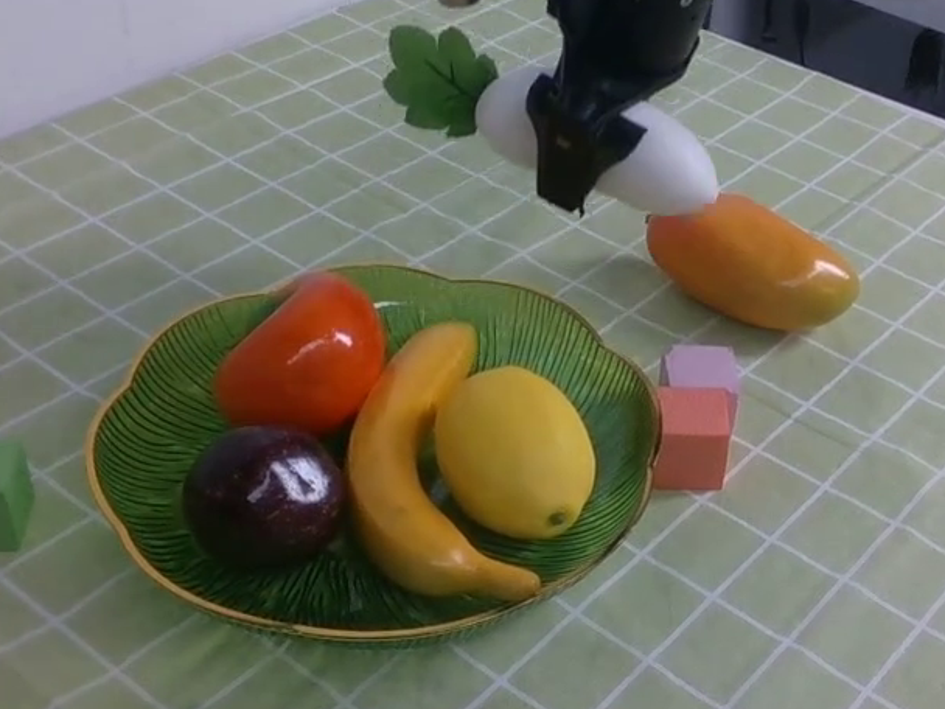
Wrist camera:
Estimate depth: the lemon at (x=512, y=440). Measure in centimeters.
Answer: 58.9 cm
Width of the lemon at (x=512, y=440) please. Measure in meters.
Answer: 0.064 m
